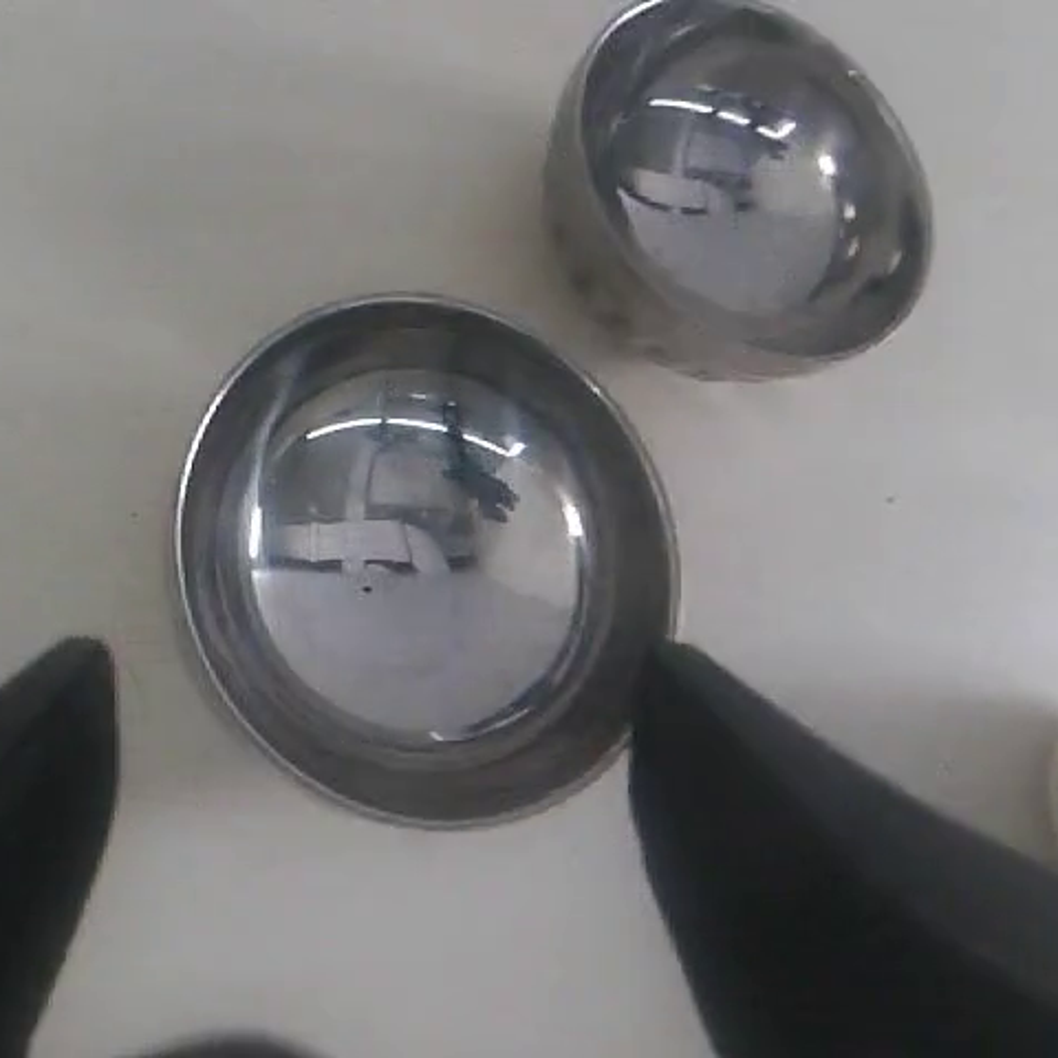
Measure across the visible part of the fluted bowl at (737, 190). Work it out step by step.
Actual size ≈ 13.3 cm
Opposite edges: (545, 189), (926, 189)
Apparent size = 926 - 545 = 381 px
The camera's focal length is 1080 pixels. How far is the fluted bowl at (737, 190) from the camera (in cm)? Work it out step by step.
Distance from the camera = focal length × actual size / apparent size = 1080 × 13.3 / 381 = 37.7 cm
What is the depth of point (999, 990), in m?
0.06
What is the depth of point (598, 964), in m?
0.32
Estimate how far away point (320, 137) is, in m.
0.38
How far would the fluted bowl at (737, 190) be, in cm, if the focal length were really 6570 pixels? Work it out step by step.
Distance from the camera = focal length × actual size / apparent size = 6570 × 13.3 / 381 = 229.3 cm
